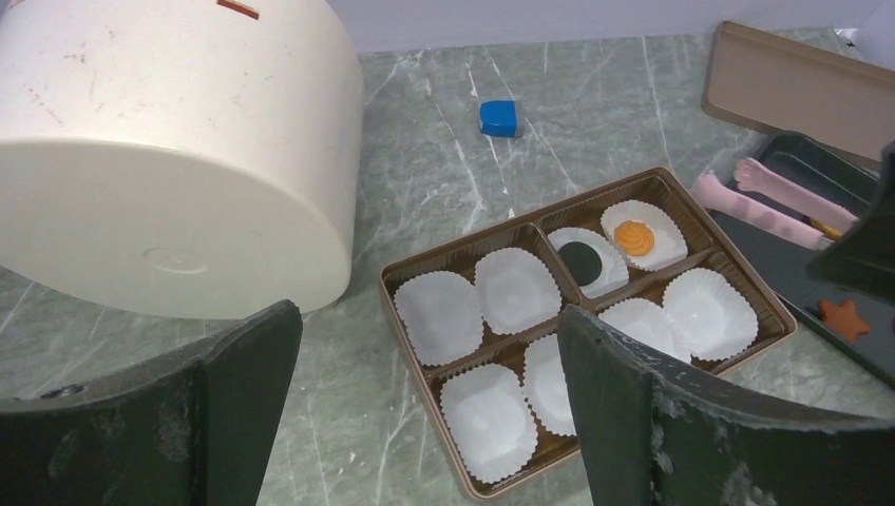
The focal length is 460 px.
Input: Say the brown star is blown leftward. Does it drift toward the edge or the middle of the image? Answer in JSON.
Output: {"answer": "the middle"}
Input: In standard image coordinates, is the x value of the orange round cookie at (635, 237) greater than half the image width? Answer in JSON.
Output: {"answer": "yes"}
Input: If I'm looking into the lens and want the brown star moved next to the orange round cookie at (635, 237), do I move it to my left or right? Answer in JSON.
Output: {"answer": "right"}
